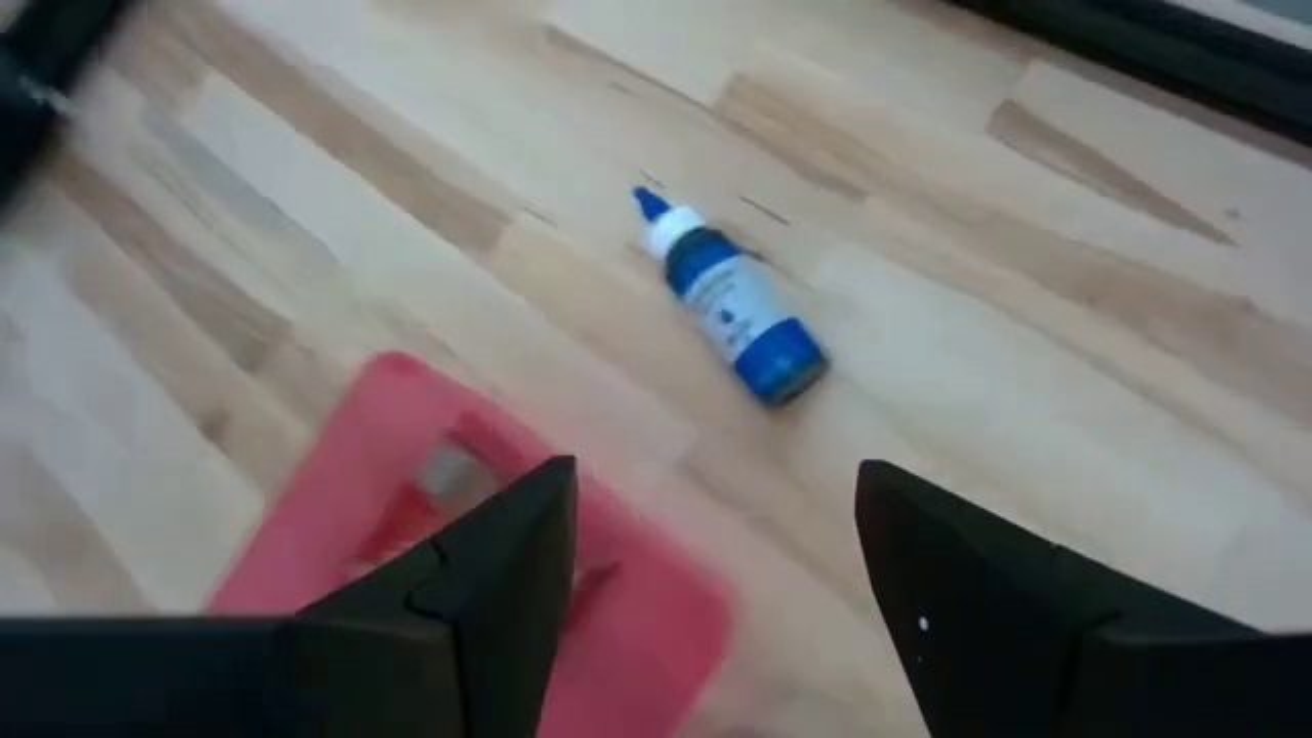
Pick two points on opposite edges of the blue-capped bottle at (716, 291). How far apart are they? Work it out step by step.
Physical span ~ 3.4 cm
Opposite edges: (690, 312), (756, 262)
Apparent span = sqrt((756 - 690)**2 + (312 - 262)**2) = 83 px
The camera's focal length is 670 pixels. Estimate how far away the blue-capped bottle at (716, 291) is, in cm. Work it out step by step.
Depth = focal length * physical span / apparent span = 670 * 3.4 / 83 = 27.4 cm
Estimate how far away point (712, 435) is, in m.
0.302
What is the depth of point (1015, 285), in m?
0.279
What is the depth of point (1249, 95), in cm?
26.1
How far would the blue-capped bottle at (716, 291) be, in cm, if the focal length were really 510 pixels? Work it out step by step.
Depth = focal length * physical span / apparent span = 510 * 3.4 / 83 = 20.9 cm
